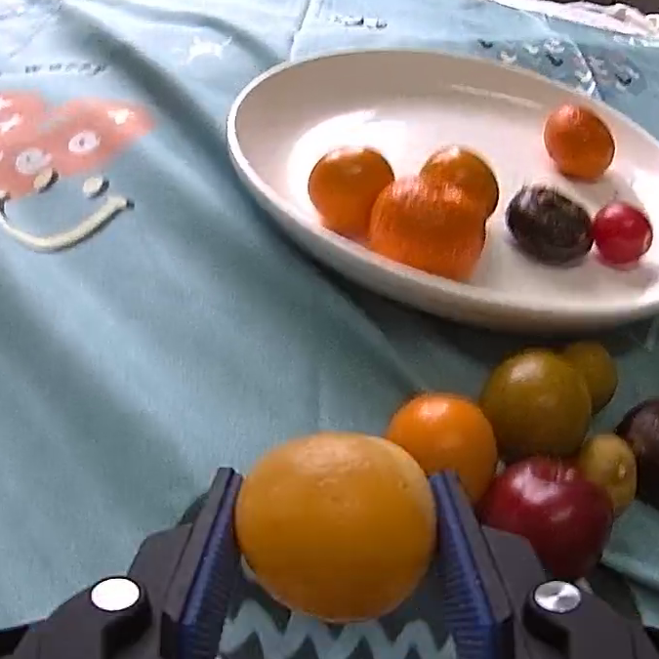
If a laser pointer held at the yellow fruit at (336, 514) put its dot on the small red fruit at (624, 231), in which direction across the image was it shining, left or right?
Right.
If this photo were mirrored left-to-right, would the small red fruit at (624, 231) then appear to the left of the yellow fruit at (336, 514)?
Yes.
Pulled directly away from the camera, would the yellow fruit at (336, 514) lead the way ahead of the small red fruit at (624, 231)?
No.
